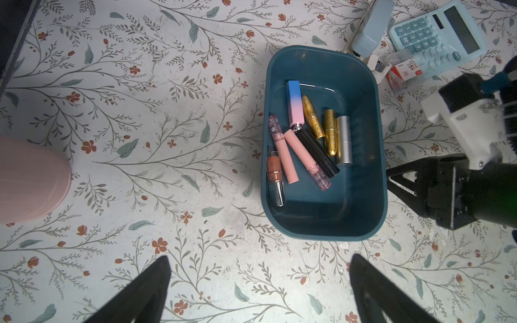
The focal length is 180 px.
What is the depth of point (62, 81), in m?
0.265
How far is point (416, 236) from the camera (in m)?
0.297
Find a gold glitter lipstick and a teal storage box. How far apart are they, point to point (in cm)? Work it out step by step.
Gold glitter lipstick: at (309, 112), depth ~ 29.0 cm
Teal storage box: at (342, 213), depth ~ 28.3 cm
Gap in the image plane ~ 15.7 cm
Depth gap = 29.0 - 28.3 = 0.7 cm
Total distance = sqrt(gap in the image plane**2 + depth gap**2) = sqrt(15.7**2 + 0.7**2) = 15.7 cm
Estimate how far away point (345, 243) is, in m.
0.279
